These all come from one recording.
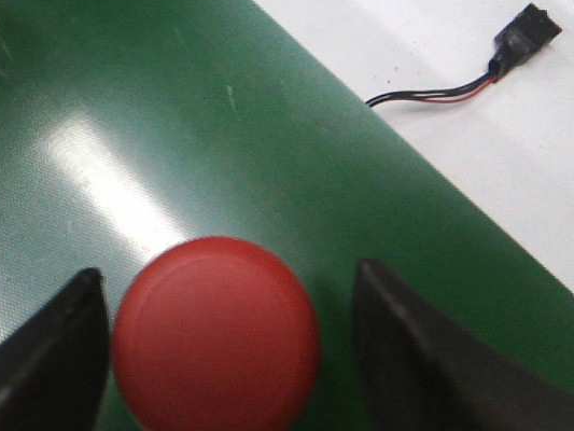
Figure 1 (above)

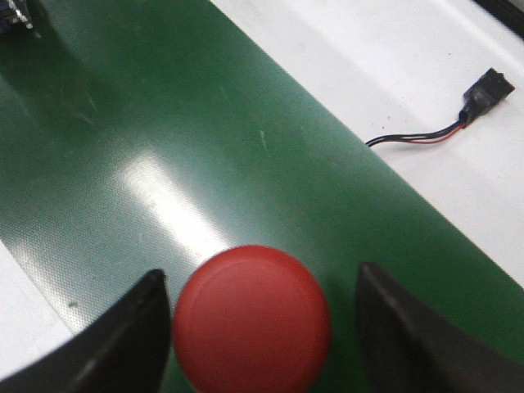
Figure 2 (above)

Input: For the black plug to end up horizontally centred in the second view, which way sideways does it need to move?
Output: left
